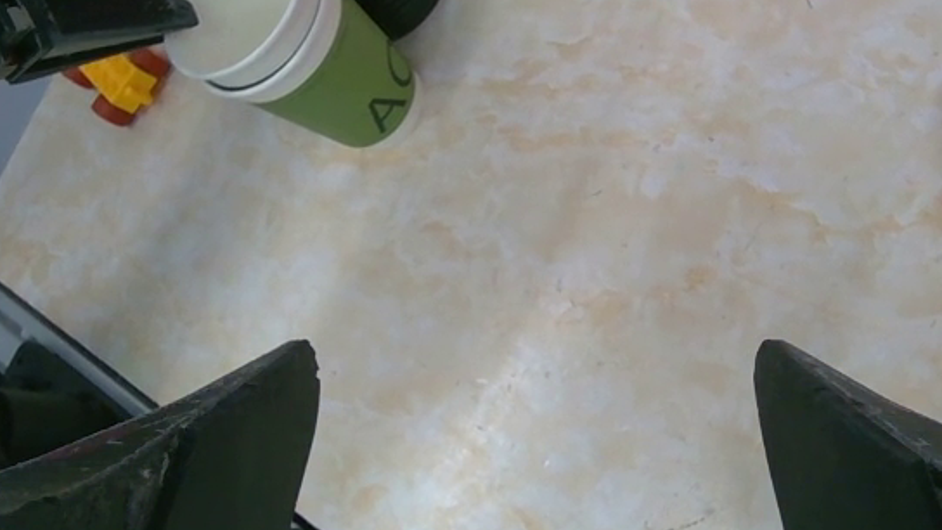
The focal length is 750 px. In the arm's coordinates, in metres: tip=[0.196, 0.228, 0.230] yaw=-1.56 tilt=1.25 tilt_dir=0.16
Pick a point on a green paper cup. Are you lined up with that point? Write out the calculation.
Green paper cup: at (288, 52)
Spot straight below the gripper: (737, 449)
Gap right in the image ≈ -0.174 m
Gap up in the image ≈ 0.178 m
Image right, in the arm's axes = (cos(yaw), sin(yaw)) = (cos(-1.56), sin(-1.56)) = (0.011, -1.000)
Image up, in the arm's axes = (-sin(yaw), cos(yaw)) = (1.000, 0.011)
Move = gap right * image right + gap up * image up = -0.174 * (0.011, -1.000) + 0.178 * (1.000, 0.011) = (0.176, 0.176) m
Target = tip + move = (0.196, 0.228) + (0.176, 0.176) = (0.372, 0.404) m
Length of the move = sqrt(0.176^2 + 0.176^2) = 0.249 m
Lined up (within 0.02 m)? 0.249 >= 0.02, so no
